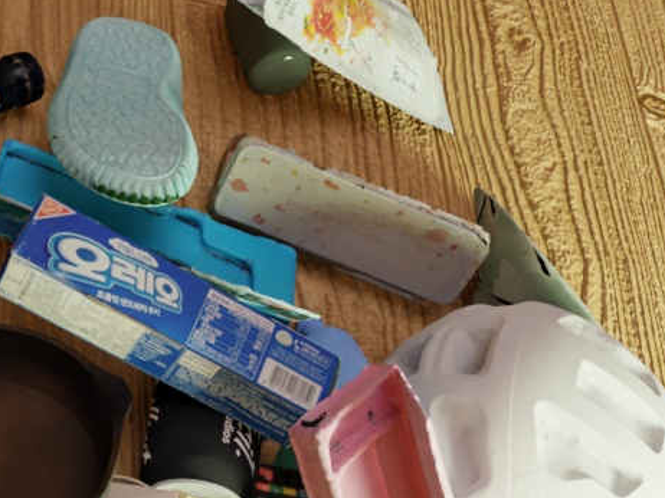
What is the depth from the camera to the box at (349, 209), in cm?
107.3
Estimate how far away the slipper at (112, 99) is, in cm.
102.5
